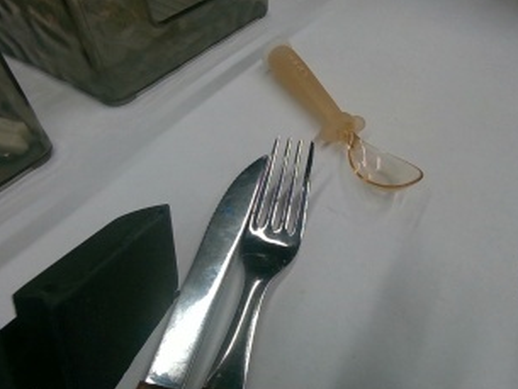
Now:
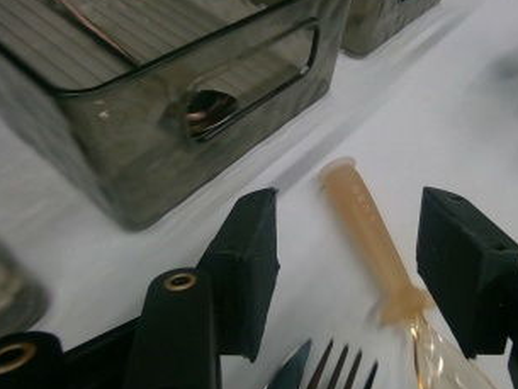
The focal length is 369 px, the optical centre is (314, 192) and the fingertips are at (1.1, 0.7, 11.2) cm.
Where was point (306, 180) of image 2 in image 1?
[254, 68]
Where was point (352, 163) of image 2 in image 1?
[287, 44]
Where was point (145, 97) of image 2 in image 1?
out of view
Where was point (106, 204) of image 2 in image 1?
[91, 85]
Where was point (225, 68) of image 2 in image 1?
out of view
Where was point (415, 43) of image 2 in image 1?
out of view
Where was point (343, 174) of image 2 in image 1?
[281, 50]
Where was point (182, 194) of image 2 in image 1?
[152, 76]
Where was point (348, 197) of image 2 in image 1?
[287, 64]
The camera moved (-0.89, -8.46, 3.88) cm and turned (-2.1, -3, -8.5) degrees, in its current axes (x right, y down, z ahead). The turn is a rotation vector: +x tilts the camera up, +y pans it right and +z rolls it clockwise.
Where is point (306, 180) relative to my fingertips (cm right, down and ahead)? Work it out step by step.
Match in image 1: (254, 68)
Lens distortion: small
Without the rotation = (254, 68) rotated by (2.1, 3, 8.5) degrees = (293, 47)
Shift in y = 47 - 180 = -133 px
Pixels from centre = 47 - 192 = -145 px
Depth = (focal length * move down - pixels from centre * move ahead) / shift = (369 * (-8.46) - (-145) * 3.88) / (-133) = (-3121.74 - (-562.6)) / (-133) = -2559.14 / (-133) = 19.2 cm
Right of the camera = (x - centre x) * depth / focal length = (306 - 314) * 19.2 / 369 = -0.4 cm
Down from the camera = (y - centre y) * depth / focal length = (180 - 192) * 19.2 / 369 = -0.6 cm
Offset = (right, down, depth) - fingertips = (-0.4, -0.6, 19.2) - (1.1, 0.7, 11.2) = (-1.5, -1.3, 8.0) cm
Would the fingertips close on that exact spot? no
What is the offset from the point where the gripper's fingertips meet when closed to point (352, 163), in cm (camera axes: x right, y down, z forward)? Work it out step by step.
Match in image 1: (287, 44)
Lens distortion: small
Without the rotation = (287, 44) rotated by (2.1, 3, 8.5) degrees = (330, 27)
Shift in y = 27 - 163 = -136 px
Pixels from centre = 27 - 192 = -165 px
Depth = (focal length * move down - pixels from centre * move ahead) / shift = (369 * (-8.46) - (-165) * 3.88) / (-136) = (-3121.74 - (-640.2)) / (-136) = -2481.54 / (-136) = 18.2 cm
Right of the camera = (x - centre x) * depth / focal length = (352 - 314) * 18.2 / 369 = 1.9 cm
Down from the camera = (y - centre y) * depth / focal length = (163 - 192) * 18.2 / 369 = -1.4 cm
Offset = (right, down, depth) - fingertips = (1.9, -1.4, 18.2) - (1.1, 0.7, 11.2) = (0.8, -2.1, 7.0) cm
Would the fingertips close on that exact spot? no
